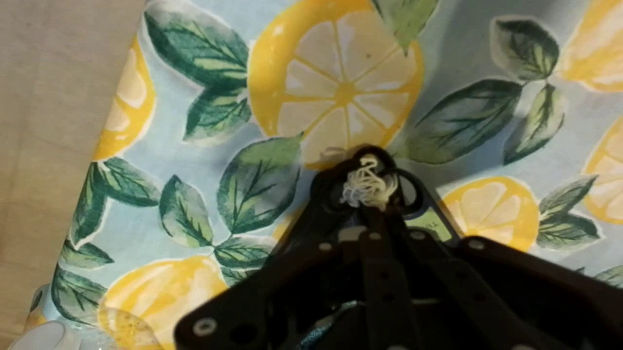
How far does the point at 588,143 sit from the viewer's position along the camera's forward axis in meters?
0.181

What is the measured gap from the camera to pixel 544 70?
6.29 inches

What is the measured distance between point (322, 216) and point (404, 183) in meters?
0.044

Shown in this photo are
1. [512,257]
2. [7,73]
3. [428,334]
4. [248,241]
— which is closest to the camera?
[428,334]

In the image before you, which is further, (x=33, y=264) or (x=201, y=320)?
(x=33, y=264)

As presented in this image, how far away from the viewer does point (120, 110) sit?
15.2cm

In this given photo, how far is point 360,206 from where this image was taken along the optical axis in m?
0.161

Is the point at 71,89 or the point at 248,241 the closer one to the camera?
the point at 248,241

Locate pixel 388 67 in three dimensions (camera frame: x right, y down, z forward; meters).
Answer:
(0.032, -0.047, 0.151)

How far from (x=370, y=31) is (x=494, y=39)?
54mm

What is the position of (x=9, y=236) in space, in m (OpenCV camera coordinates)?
(-0.895, 0.173, 1.050)

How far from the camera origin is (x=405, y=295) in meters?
0.090

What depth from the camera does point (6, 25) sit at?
0.788 metres

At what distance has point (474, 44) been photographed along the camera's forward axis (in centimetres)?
15.0

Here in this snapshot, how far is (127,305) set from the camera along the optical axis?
204mm

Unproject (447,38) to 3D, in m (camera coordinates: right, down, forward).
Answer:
(0.055, -0.058, 0.148)

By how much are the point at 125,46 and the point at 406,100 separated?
87.1cm

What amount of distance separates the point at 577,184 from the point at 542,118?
0.053m

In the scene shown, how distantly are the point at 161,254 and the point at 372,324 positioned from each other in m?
0.145

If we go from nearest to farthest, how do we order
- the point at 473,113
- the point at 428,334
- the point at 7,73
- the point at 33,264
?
the point at 428,334 → the point at 473,113 → the point at 7,73 → the point at 33,264

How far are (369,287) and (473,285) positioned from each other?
27 mm

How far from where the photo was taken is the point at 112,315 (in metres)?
0.206
